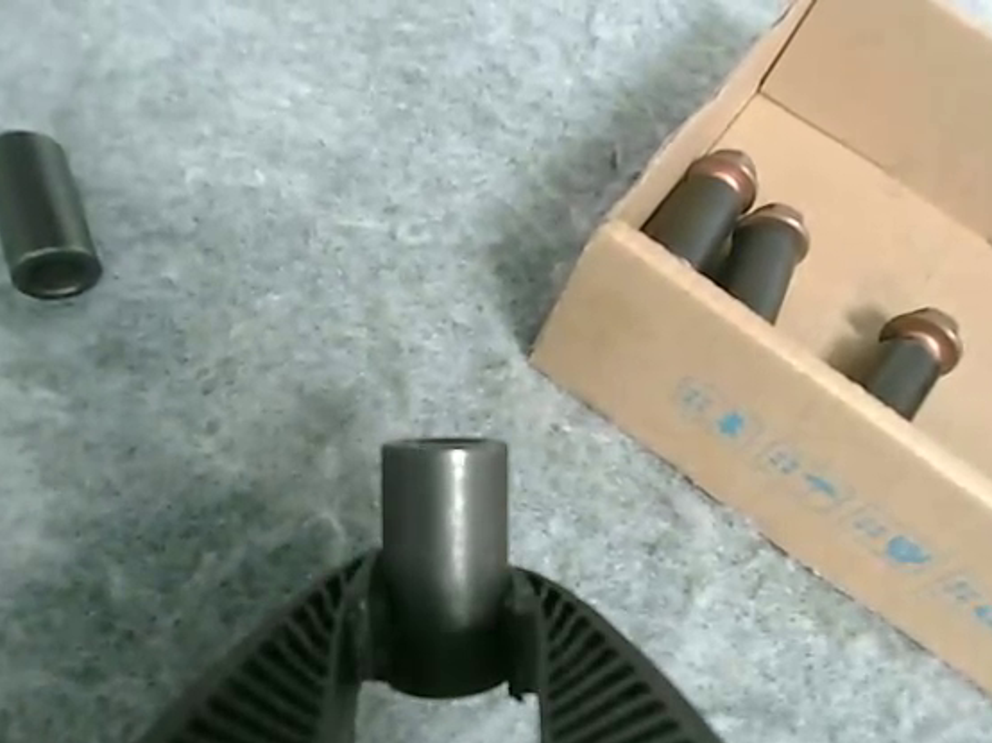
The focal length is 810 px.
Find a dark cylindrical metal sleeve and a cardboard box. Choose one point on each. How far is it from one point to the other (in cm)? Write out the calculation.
Dark cylindrical metal sleeve: at (36, 206), depth ≈ 17.1 cm
Cardboard box: at (885, 117), depth ≈ 25.3 cm
Offset in the image plane ≈ 22.5 cm
Depth offset = 25.3 − 17.1 = 8.2 cm
Distance = √(offset in the image plane² + depth offset²) = √(22.5² + 8.2²) = 23.9 cm
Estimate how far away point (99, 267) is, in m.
0.18
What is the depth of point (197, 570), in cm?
15.8
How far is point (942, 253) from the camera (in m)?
0.25
